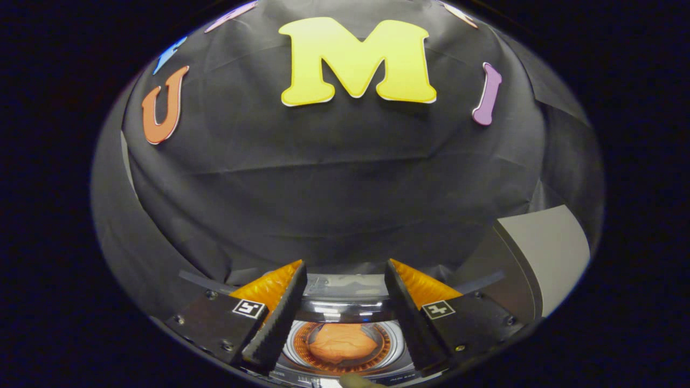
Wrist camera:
dist pixel column 229, row 186 to the black cloth wall near column 334, row 178 = 32.8 cm
farther target (pixel column 466, row 112, pixel column 211, row 219) = pixel column 211, row 219
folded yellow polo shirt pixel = not in this picture
the small square marker near column 248, row 308 observed depth = 5.9 cm
